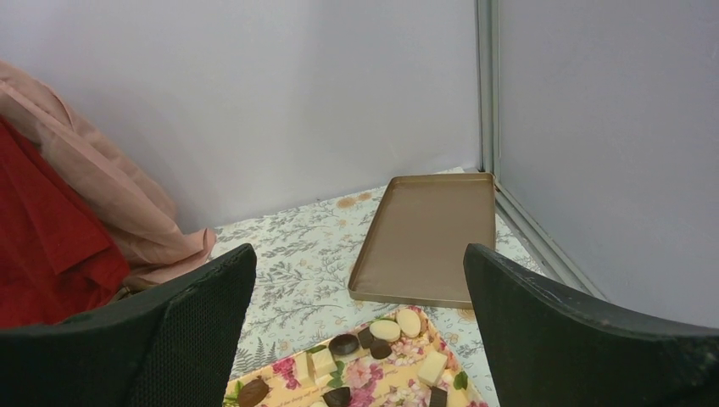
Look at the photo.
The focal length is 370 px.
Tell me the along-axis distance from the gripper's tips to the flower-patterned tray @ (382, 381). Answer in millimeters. 32 millimeters.
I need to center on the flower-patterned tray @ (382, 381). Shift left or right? Right.
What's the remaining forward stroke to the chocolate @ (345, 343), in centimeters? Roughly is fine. 8 centimeters.
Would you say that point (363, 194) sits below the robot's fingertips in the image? No.
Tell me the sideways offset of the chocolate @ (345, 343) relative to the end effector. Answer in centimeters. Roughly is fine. Left 2 centimeters.
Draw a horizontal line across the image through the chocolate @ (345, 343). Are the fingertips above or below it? Above.
